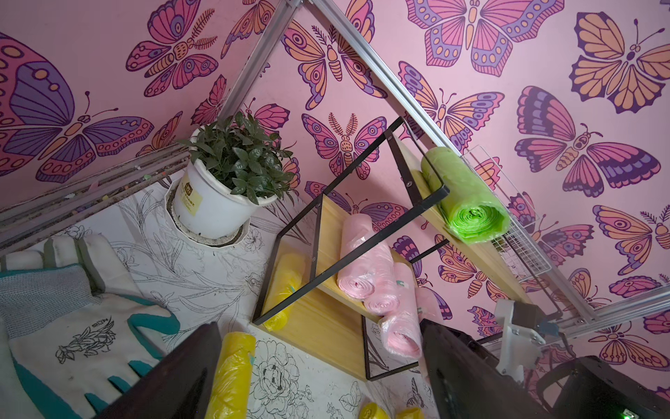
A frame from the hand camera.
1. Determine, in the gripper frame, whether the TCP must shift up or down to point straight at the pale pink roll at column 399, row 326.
down
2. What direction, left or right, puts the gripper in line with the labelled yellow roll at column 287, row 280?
left
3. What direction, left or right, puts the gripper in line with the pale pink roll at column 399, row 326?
right
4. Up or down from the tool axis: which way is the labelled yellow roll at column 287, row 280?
down
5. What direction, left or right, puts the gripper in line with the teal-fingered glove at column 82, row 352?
left
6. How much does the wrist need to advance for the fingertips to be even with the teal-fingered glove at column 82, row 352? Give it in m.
0.090 meters
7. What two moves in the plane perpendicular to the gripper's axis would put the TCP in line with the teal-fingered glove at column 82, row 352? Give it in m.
left 0.251 meters / down 0.150 meters
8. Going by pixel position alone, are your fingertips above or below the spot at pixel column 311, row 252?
below
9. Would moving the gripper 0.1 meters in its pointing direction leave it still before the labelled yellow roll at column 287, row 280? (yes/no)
yes
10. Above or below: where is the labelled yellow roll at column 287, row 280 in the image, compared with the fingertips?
above
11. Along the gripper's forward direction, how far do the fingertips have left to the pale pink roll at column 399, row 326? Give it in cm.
16.1 centimeters
